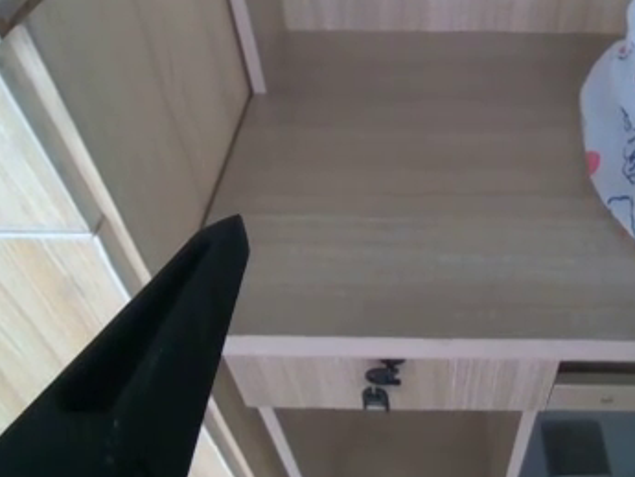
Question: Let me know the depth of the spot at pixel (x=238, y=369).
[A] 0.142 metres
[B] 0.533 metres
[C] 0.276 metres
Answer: B

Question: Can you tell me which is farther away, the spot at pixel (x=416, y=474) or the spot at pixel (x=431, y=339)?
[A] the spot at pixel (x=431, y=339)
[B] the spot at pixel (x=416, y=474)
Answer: B

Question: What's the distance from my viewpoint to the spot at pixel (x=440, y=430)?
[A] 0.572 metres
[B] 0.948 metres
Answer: B

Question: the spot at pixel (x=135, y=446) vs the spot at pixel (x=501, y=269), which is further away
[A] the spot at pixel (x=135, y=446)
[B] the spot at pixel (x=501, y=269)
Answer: B

